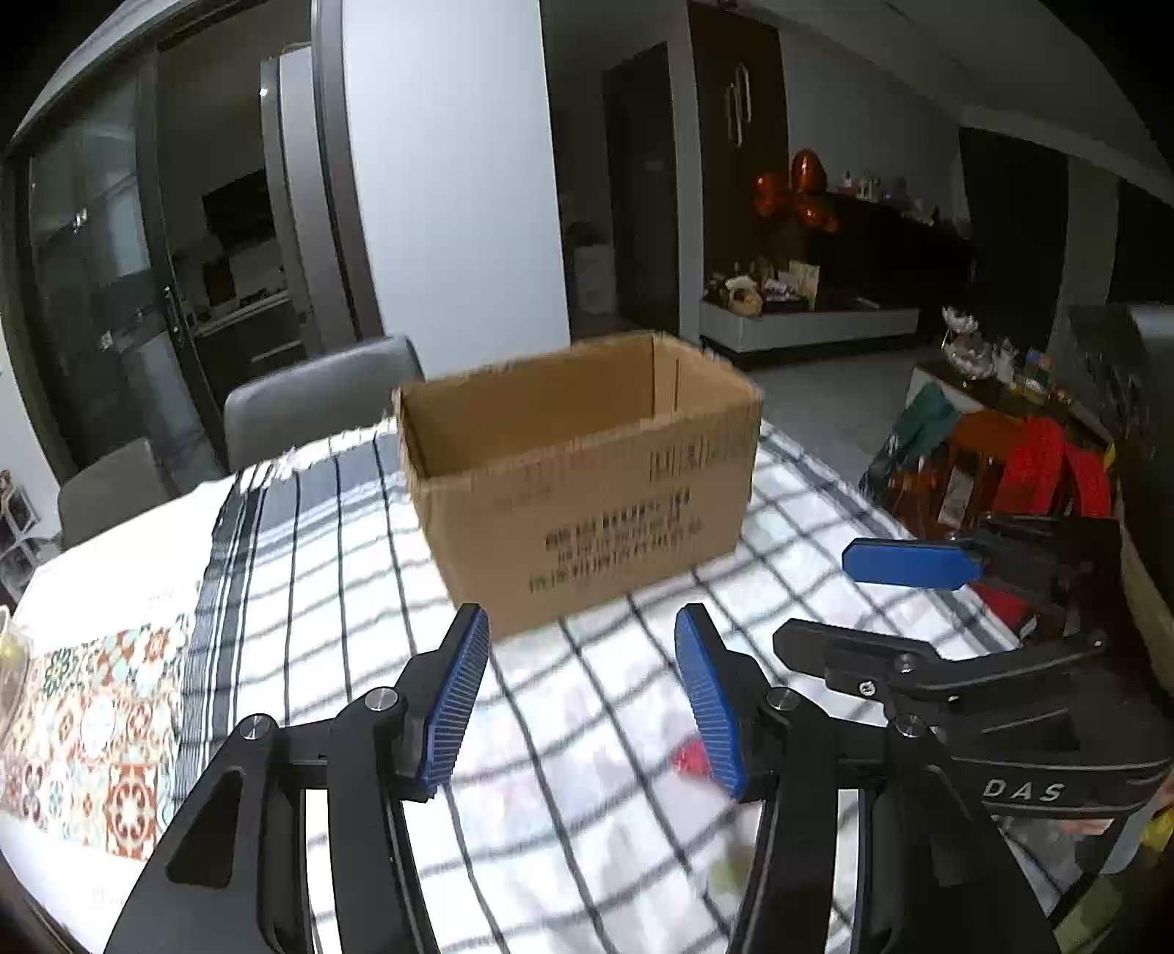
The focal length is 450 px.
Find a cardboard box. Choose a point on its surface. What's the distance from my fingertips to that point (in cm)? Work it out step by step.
Where the fingertips would meet: at (581, 616), depth ≈ 13.1 cm
Cardboard box: at (580, 475), depth ≈ 25.4 cm
Ahead = object depth − fingertip depth = 25.4 − 13.1 = 12.3 cm
Right of the fingertips ≈ 0.0 cm
Down from the fingertips ≈ -4.8 cm
Straight-line distance = √(ahead² + right² + down²) = √(12.3² + 0.0² + (-4.8)²) = 13.2 cm
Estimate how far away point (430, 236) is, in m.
1.109
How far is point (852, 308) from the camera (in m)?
2.359
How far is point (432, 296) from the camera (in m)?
1.223
